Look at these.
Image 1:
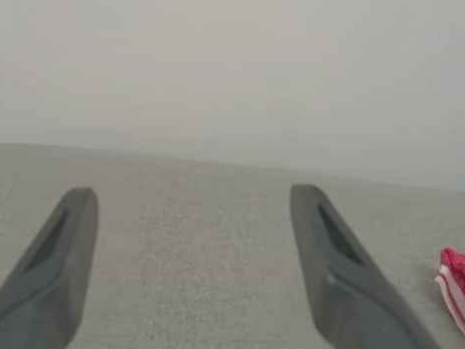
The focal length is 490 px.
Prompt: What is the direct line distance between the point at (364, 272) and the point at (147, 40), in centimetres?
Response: 56.5cm

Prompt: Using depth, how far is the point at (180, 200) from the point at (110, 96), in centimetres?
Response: 29.4cm

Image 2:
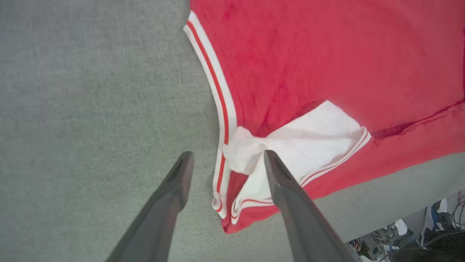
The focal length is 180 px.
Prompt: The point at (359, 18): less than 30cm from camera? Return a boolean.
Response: true

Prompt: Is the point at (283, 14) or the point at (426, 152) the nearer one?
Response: the point at (283, 14)

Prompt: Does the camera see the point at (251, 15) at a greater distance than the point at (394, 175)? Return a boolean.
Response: false

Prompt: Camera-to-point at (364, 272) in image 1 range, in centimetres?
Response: 7.8cm

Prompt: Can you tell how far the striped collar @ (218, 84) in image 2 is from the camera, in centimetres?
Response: 14.9cm

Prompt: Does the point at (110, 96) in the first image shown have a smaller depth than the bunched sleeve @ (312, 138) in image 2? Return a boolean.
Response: false

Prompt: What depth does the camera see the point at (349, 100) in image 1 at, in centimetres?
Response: 66.1cm

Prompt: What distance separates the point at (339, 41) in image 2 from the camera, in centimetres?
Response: 17.0cm

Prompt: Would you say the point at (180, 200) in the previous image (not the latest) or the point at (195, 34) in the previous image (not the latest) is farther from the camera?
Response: the point at (195, 34) in the previous image (not the latest)

